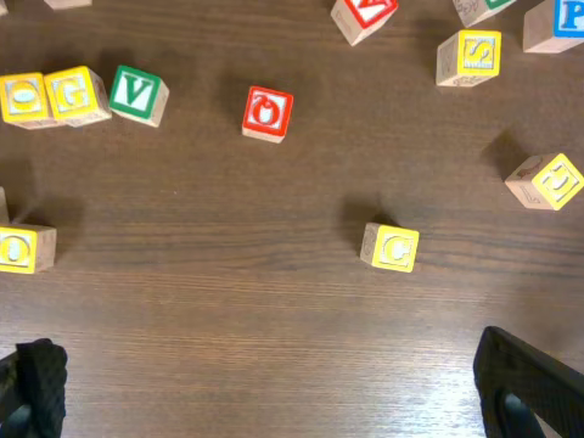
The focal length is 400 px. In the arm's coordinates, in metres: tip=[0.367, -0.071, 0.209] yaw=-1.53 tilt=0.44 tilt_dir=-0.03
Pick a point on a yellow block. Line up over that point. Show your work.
Yellow block: at (478, 43)
Where the gripper would land: (247, 257)
Offset right in the image ~ 0.167 m
Offset up in the image ~ 0.161 m
Image right, in the arm's axes = (cos(yaw), sin(yaw)) = (cos(-1.53), sin(-1.53)) = (0.041, -0.999)
Image up, in the arm's axes = (-sin(yaw), cos(yaw)) = (0.999, 0.041)
Move = offset right * image right + offset up * image up = 0.167 * (0.041, -0.999) + 0.161 * (0.999, 0.041) = (0.168, -0.160) m
New position = tip + move = (0.367, -0.071) + (0.168, -0.160) = (0.535, -0.231) m
Distance to move = sqrt(0.168**2 + (-0.160)**2) = 0.232 m
Lined up already (within 0.02 m)? 0.232 >= 0.02, so no
